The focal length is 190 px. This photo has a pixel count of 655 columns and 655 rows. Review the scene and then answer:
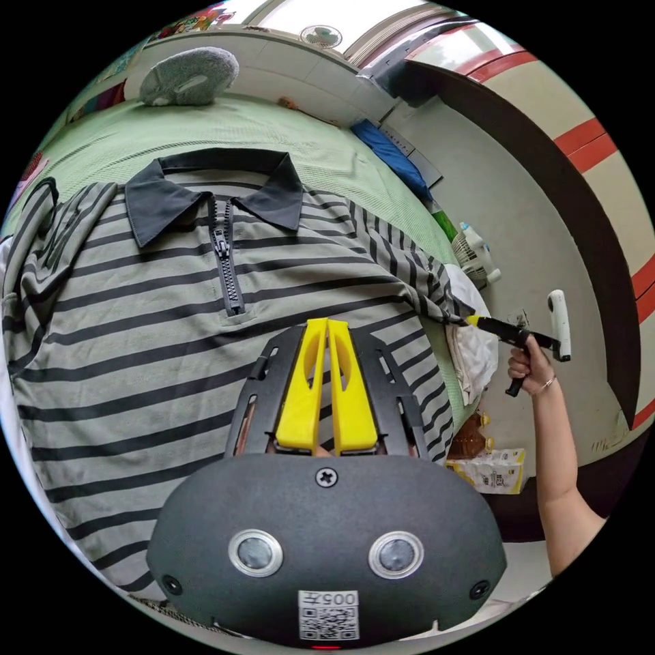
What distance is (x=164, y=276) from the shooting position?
0.145m

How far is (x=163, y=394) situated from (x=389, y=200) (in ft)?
2.391

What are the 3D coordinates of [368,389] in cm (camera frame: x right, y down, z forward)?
(1.7, 2.4, 8.2)

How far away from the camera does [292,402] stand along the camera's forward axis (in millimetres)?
75

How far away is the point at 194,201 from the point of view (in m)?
0.156

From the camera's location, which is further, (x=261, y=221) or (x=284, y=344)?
(x=261, y=221)

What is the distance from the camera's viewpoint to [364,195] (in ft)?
1.440

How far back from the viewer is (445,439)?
284 mm

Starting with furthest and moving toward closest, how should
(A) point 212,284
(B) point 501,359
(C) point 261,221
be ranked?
1. (B) point 501,359
2. (C) point 261,221
3. (A) point 212,284

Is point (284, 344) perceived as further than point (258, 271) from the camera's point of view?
No

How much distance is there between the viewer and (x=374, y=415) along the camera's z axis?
2.84 inches

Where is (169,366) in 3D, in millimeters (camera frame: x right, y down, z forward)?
(-140, 29, 132)

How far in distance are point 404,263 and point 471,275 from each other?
2.122 feet

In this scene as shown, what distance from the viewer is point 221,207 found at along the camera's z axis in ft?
0.610

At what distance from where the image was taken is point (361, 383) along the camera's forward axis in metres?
0.084

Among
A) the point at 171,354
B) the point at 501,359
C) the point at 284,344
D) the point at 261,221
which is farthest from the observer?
the point at 501,359

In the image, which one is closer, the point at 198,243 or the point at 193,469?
the point at 193,469

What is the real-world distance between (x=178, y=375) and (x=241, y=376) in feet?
0.191

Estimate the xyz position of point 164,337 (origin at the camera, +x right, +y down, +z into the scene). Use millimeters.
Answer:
(-149, 4, 135)

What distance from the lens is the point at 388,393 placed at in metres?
0.080

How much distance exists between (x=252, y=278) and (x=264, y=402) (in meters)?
0.158

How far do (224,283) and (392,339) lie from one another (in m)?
0.222
